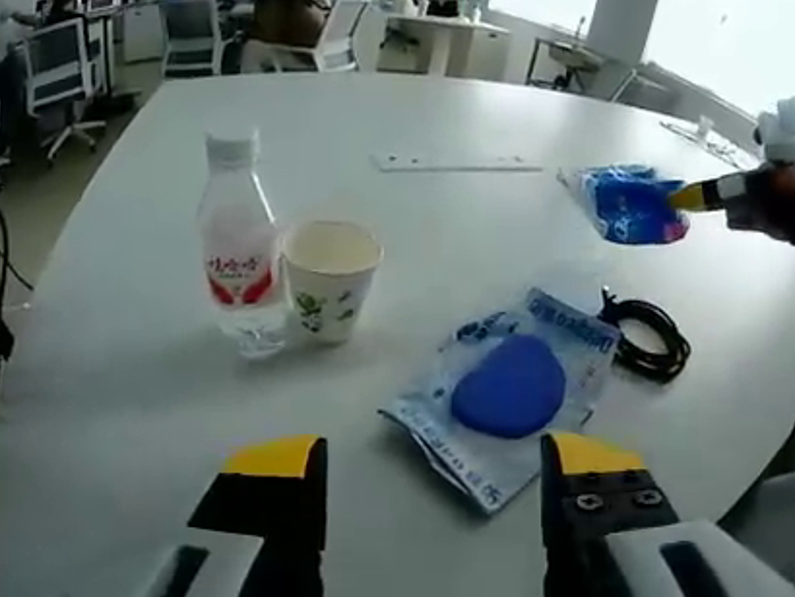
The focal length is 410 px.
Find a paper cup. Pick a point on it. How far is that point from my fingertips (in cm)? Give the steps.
Where the fingertips would meet: at (426, 419), depth ~ 12.4 cm
Paper cup: at (330, 254), depth ~ 31.4 cm
Ahead = object depth - fingertip depth = 31.4 - 12.4 = 19.0 cm
Right of the fingertips ~ -7.9 cm
Down from the fingertips ~ -5.5 cm
Total distance = sqrt(ahead**2 + right**2 + down**2) = sqrt(19.0**2 + (-7.9)**2 + (-5.5)**2) = 21.3 cm
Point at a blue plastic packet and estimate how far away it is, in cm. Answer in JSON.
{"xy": [623, 200], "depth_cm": 38.0}
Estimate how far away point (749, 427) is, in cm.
30.5
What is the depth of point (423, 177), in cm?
58.2
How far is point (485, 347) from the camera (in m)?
0.339
